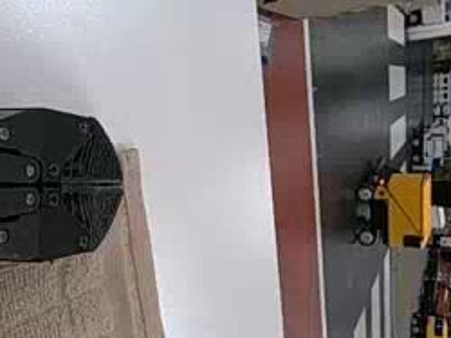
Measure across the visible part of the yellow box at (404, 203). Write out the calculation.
Actual size ≈ 73.8 cm
Endpoints: (404, 174), (404, 244)
Size in the image = 244 - 174 = 70 px
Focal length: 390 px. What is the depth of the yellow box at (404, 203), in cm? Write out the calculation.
Depth = focal length · actual size / size in the image = 390 · 73.8 / 70 = 411.2 cm
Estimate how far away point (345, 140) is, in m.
3.874
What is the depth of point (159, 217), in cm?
25.8
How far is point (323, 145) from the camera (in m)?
3.255
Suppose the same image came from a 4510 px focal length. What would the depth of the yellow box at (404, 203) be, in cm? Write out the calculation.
Depth = focal length · actual size / size in the image = 4510 · 73.8 / 70 = 4754.8 cm
